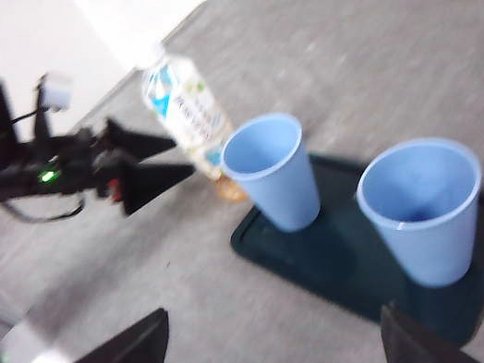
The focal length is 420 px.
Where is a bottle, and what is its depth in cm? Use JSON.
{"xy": [180, 99], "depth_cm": 42.0}
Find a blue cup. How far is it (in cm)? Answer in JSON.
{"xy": [418, 189], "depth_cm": 35.4}
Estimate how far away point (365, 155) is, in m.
0.49
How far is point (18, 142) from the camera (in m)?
0.41
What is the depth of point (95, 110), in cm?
86.5
